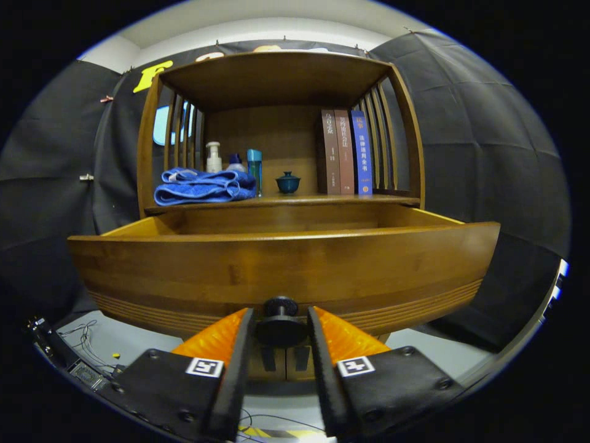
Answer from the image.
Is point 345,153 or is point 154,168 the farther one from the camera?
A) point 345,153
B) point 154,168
B) point 154,168
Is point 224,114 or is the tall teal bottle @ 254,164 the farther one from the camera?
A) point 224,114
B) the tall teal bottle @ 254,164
A) point 224,114
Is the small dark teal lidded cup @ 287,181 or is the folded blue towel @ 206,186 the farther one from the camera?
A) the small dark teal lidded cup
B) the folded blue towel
A) the small dark teal lidded cup
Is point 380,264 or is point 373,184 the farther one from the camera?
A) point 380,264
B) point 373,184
B) point 373,184
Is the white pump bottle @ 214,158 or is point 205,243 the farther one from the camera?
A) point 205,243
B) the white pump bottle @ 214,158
B) the white pump bottle @ 214,158
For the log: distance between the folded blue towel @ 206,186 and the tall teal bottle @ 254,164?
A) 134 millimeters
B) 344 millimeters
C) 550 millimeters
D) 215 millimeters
D) 215 millimeters
